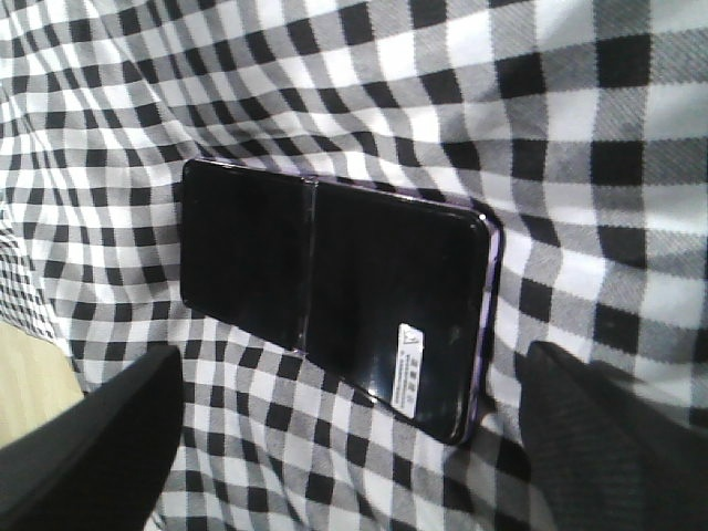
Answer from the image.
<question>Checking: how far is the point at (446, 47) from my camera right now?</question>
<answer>Approximately 5.3 in</answer>
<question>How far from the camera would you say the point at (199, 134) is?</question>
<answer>Approximately 9.3 in</answer>
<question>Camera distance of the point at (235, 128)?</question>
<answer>Approximately 8.5 in</answer>
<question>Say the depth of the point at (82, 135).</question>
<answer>Approximately 10.8 in</answer>
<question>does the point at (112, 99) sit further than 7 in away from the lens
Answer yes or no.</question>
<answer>Yes</answer>
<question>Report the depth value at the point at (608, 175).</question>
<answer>Approximately 4.8 in</answer>
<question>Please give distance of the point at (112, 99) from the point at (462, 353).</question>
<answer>Approximately 7.8 in</answer>
